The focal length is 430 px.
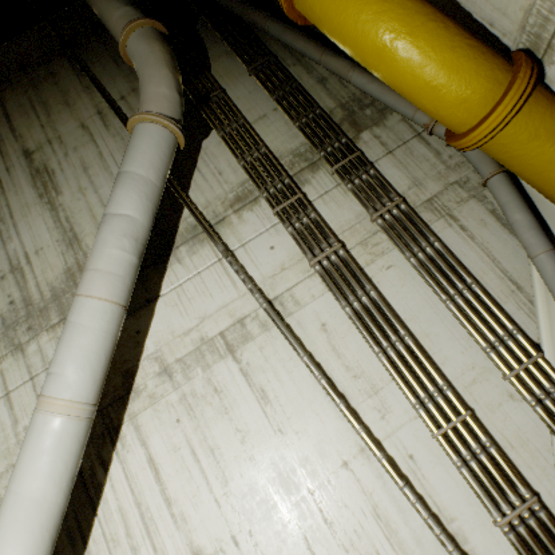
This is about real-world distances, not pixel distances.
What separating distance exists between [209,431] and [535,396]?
10.7 feet

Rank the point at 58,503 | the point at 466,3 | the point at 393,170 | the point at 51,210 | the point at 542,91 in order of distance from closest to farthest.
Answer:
the point at 58,503, the point at 542,91, the point at 466,3, the point at 393,170, the point at 51,210

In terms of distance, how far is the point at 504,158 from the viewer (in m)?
4.15

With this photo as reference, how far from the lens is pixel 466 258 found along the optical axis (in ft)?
15.7

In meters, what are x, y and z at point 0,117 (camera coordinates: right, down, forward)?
(-4.52, -2.62, 6.87)

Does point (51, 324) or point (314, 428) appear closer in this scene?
point (314, 428)

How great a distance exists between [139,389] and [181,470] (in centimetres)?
100

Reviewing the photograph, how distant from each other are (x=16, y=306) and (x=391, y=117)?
5508 mm

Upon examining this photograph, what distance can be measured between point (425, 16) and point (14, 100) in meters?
6.57

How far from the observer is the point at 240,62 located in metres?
6.39

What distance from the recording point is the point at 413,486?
13.6ft

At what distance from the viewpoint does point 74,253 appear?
5712mm

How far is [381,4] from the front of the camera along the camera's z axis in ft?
12.1

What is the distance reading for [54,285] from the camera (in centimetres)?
559

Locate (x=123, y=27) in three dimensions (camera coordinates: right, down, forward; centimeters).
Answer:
(-187, -304, 508)

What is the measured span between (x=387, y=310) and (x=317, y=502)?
6.63 feet

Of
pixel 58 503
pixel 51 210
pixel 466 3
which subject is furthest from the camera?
pixel 51 210

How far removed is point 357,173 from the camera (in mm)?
5261

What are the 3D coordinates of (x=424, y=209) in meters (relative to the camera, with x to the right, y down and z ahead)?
(1.75, -0.82, 5.08)

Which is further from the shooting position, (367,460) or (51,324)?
(51,324)

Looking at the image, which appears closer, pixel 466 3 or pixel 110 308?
pixel 110 308

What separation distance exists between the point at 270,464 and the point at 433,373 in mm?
1886

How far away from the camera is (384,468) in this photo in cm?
413
